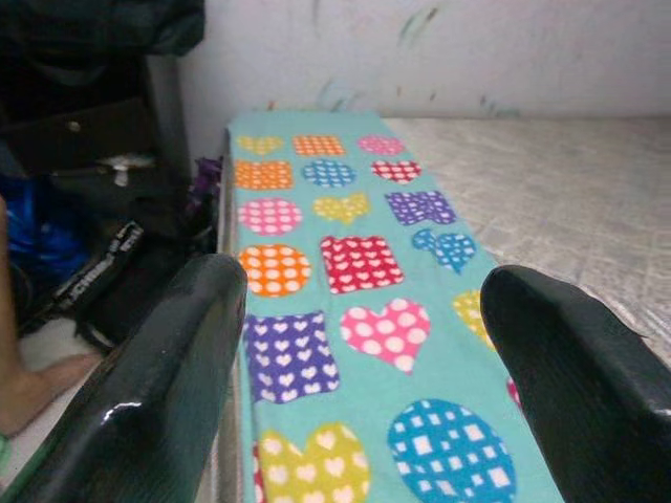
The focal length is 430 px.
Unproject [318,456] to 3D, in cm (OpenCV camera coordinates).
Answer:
(-2.0, 21.9, 44.2)

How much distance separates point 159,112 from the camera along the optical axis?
95.3cm

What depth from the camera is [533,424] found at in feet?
0.270

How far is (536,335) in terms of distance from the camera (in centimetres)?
8.0

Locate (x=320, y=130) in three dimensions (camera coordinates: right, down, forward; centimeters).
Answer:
(-4.9, -33.8, 123.1)

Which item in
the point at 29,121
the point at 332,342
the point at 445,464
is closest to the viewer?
the point at 445,464

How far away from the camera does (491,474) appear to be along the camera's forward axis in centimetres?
43.9

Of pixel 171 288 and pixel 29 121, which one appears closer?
pixel 171 288

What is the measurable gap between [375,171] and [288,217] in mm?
306

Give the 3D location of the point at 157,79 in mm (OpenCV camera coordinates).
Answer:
(-395, -371, 937)

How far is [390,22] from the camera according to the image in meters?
1.281

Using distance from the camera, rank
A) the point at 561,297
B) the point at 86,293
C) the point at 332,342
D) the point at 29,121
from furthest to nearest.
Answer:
the point at 86,293, the point at 29,121, the point at 332,342, the point at 561,297

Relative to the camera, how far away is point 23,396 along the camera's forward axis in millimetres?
841

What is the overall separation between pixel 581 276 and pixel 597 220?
0.247m

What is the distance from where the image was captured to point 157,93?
935 millimetres

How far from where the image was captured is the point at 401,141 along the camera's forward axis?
1.228 metres

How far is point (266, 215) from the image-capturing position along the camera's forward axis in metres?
0.832

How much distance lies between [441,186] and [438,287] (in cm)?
40.0

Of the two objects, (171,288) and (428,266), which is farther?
(428,266)

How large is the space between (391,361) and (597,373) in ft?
1.669

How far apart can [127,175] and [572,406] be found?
109.8 centimetres

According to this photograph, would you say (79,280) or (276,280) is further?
(79,280)

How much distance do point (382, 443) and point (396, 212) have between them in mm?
519
